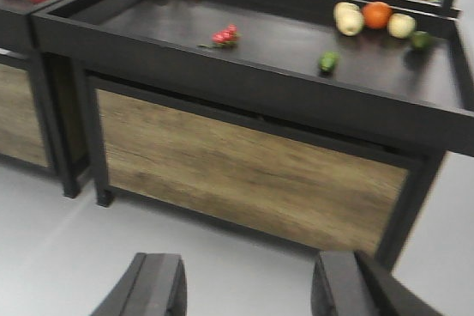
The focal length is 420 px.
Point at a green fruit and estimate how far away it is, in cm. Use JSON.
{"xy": [420, 39], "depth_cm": 132.1}
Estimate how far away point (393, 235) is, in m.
1.26
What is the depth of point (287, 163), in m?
1.23
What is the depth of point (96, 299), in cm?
129.5
